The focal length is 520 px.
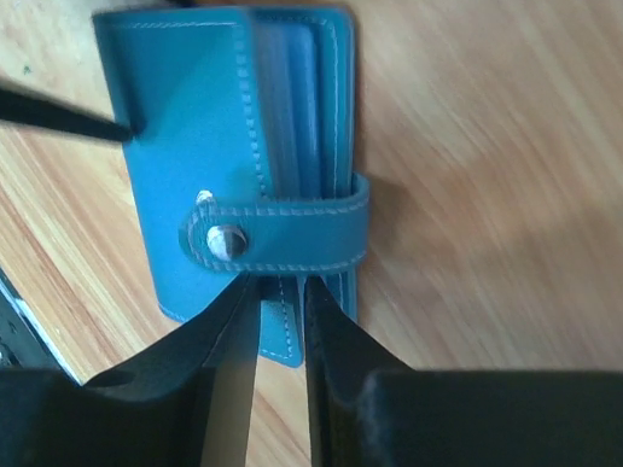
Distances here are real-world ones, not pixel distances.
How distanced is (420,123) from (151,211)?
8.8cm

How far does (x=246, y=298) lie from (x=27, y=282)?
0.242m

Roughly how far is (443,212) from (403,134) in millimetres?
23

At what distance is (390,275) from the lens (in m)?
0.152

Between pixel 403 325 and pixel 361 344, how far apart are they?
70 millimetres

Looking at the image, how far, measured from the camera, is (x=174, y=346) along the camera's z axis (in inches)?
3.54

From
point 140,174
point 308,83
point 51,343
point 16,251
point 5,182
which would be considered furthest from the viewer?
point 51,343

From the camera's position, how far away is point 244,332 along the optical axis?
0.110 m

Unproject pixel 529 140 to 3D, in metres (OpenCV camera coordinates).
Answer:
(0.048, -0.020, 0.114)

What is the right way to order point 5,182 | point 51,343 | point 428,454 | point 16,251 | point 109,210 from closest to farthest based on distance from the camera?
1. point 428,454
2. point 109,210
3. point 5,182
4. point 16,251
5. point 51,343

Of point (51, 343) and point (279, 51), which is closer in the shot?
point (279, 51)

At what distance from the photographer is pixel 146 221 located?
0.168 metres

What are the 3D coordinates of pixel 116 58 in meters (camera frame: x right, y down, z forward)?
(-0.054, -0.048, 0.140)

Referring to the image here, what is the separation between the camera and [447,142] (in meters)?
0.124

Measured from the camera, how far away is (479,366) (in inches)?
5.87

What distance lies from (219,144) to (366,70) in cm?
4.2

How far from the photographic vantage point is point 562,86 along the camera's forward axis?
0.105m

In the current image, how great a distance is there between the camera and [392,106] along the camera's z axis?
12.8cm

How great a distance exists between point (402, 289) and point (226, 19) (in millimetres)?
87

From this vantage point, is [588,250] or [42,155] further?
[42,155]

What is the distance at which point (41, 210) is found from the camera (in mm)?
255

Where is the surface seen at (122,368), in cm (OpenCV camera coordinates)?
(-2.8, 2.0, 7.8)

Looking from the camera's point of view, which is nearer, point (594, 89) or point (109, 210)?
point (594, 89)
